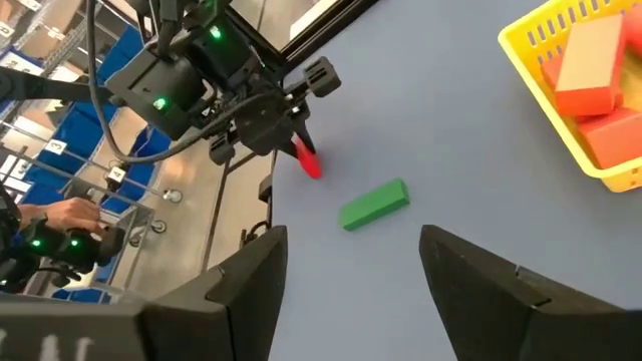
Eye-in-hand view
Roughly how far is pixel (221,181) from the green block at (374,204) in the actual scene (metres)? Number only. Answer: 2.402
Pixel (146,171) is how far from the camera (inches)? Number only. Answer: 117.9
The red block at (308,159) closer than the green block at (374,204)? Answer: no
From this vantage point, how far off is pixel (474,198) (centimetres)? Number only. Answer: 27.2
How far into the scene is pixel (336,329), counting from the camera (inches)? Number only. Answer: 12.0
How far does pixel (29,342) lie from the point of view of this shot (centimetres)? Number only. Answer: 3.6
